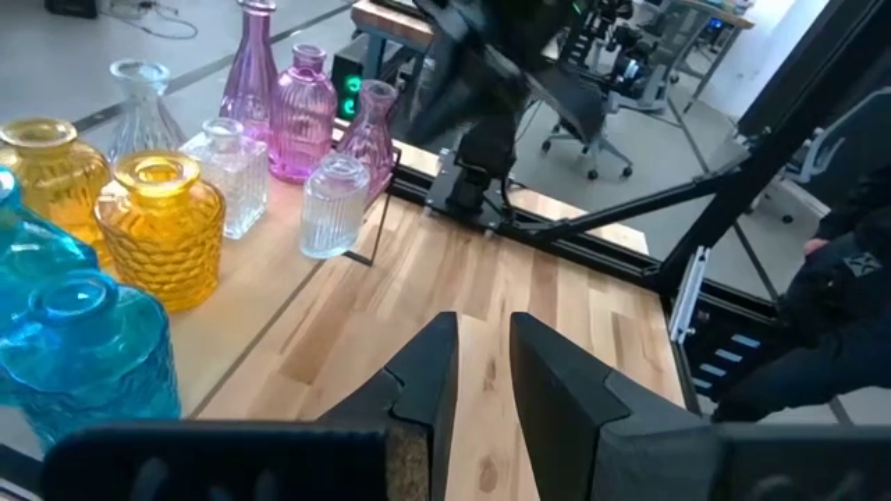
Input: Claim one: the ribbed pink vase seen at (304, 96) sits left of the yellow vase seen at (159, 206). Claim two: the ribbed pink vase seen at (304, 96) sits right of the yellow vase seen at (159, 206). Which claim is false, the first claim or the second claim?
Output: the first claim
Input: Scanning this photo from bottom to top, which do you reach first, the ribbed pink vase seen at (304, 96) or the yellow vase seen at (159, 206)?
Output: the yellow vase
Input: If this photo were rotated 90 degrees counterclockwise, would the yellow vase seen at (159, 206) end up nearer the bottom or top?
Output: bottom
Input: Sharing only one half of the picture, right or left, which half would mostly show the ribbed pink vase seen at (304, 96)?
Output: left
